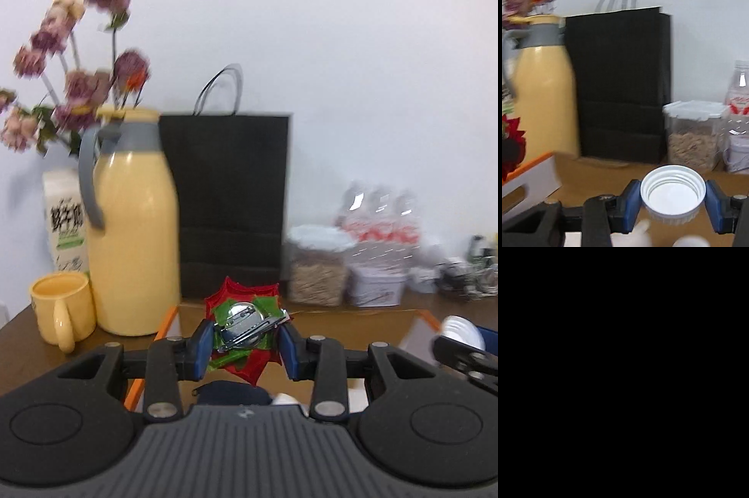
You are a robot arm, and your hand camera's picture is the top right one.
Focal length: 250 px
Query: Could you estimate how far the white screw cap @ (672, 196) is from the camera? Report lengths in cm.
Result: approx. 13.0 centimeters
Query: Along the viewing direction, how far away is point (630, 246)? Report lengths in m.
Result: approx. 0.219 meters
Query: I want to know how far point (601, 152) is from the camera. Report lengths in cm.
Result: approx. 58.3 centimeters
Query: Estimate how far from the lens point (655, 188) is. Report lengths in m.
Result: approx. 0.136 meters
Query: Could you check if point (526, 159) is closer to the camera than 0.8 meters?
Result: yes
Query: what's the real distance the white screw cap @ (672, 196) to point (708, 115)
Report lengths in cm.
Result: approx. 34.0 centimeters
